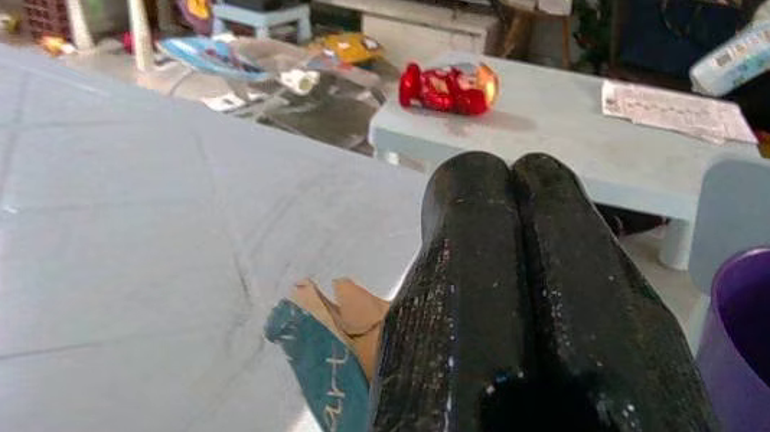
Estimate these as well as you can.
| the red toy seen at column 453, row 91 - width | 83 millimetres |
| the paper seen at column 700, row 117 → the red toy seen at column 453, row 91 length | 532 millimetres |
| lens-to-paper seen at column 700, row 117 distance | 1219 millimetres |
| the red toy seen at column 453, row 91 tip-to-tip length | 181 millimetres |
